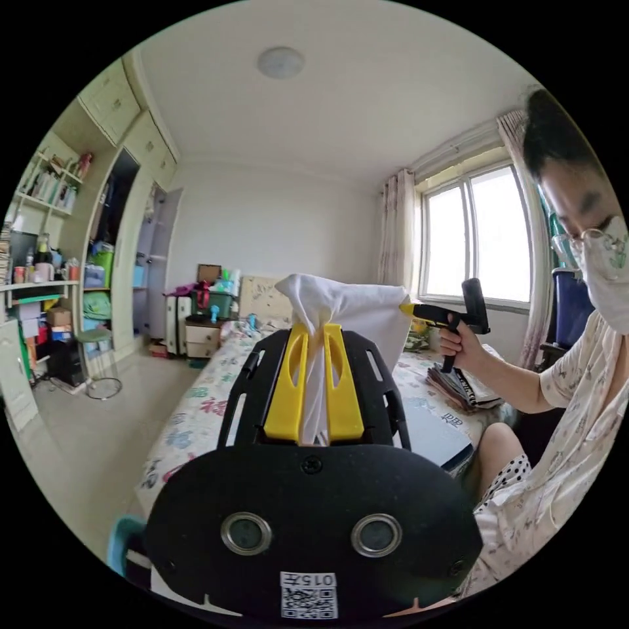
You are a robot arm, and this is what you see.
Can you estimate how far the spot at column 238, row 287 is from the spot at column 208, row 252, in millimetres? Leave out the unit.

876

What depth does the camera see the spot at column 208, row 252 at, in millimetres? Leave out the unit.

2870

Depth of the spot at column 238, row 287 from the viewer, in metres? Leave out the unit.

3.194

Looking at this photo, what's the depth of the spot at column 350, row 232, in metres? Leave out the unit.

3.455

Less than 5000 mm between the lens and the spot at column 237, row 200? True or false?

true

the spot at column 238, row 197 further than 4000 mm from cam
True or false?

false

